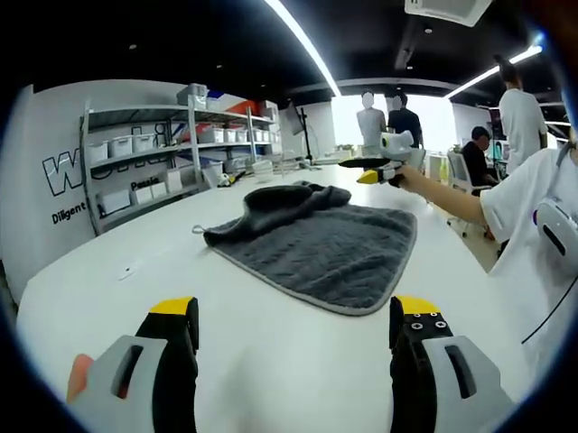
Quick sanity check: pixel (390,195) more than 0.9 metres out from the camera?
no
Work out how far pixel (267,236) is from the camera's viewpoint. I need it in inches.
13.9 inches
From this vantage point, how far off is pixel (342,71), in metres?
3.775 metres
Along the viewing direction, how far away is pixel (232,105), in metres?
3.887 metres
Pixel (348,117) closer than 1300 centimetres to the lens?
yes
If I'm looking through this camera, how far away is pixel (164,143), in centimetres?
233.4 centimetres
